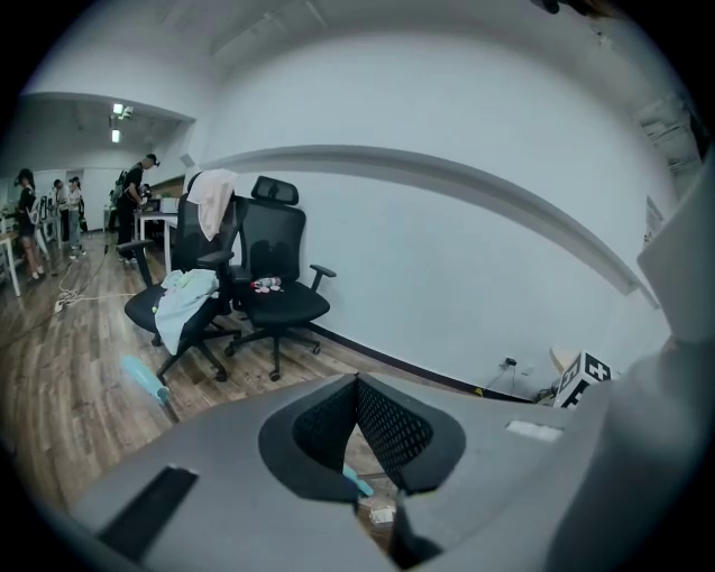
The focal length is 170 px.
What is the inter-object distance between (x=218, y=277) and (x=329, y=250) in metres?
0.795

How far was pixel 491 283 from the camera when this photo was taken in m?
0.963

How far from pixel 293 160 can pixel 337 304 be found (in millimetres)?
1300

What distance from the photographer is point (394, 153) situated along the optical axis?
890 mm

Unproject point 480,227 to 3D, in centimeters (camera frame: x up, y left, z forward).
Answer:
(37.8, -78.6, 91.1)

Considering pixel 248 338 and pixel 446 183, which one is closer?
pixel 446 183

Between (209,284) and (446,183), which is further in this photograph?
(446,183)

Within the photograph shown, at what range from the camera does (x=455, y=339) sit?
3.702ft

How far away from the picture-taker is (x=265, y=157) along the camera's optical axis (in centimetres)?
128.7

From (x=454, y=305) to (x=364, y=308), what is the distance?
2.171ft

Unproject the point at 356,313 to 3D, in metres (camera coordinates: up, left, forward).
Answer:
(-0.222, 0.009, 1.346)

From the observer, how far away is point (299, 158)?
1.190 metres

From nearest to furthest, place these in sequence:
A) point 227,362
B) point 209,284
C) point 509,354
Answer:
point 209,284, point 227,362, point 509,354

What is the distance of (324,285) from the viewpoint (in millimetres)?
1382

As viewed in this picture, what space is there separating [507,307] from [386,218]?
41.71 inches

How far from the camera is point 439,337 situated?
1.165 meters

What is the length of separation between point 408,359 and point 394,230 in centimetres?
101.1

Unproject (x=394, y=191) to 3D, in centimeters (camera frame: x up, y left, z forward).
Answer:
(63.8, -24.9, 103.8)

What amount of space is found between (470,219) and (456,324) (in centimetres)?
72.8

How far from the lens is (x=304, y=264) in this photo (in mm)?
1398

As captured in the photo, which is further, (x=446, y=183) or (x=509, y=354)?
(x=509, y=354)

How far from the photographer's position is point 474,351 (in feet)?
3.594

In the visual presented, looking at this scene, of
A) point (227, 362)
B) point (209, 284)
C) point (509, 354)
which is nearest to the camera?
point (209, 284)
